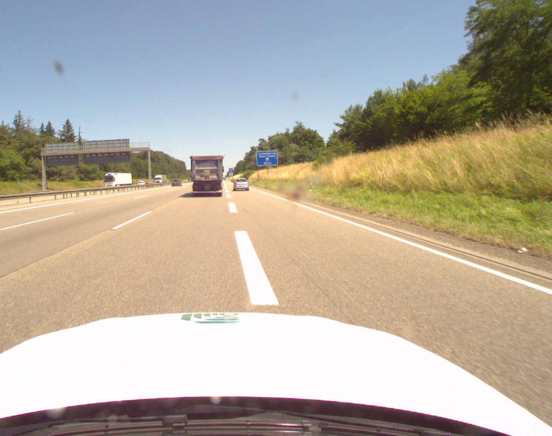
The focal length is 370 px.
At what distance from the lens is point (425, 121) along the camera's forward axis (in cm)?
4371

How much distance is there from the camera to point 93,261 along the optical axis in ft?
21.0

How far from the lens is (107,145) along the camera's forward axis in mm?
66024

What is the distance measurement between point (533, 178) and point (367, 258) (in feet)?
19.4

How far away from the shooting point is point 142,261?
6538 millimetres

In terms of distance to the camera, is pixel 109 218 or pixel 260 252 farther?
pixel 109 218

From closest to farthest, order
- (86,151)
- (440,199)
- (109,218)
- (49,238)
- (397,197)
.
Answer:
(49,238), (440,199), (109,218), (397,197), (86,151)

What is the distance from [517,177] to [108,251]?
10646 millimetres

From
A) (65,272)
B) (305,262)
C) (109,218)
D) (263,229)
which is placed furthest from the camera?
(109,218)

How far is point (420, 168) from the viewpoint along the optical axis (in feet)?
52.8

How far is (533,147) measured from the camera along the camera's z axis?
1160 cm

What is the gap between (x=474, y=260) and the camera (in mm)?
7277

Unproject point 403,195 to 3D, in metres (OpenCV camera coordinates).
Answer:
(4.89, -0.97, 15.91)

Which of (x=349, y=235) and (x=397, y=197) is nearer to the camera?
(x=349, y=235)

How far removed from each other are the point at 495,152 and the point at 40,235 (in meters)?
13.9

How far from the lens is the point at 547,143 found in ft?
36.7

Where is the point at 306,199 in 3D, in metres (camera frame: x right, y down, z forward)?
(1.75, -1.26, 24.58)

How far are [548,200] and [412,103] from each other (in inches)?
1504

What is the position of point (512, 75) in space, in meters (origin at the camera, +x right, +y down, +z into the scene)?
(15.83, -9.84, 27.81)

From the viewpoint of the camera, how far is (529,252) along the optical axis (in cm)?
766

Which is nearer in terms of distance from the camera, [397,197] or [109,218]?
[109,218]

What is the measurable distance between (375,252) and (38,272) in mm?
6228

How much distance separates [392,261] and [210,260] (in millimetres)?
3214
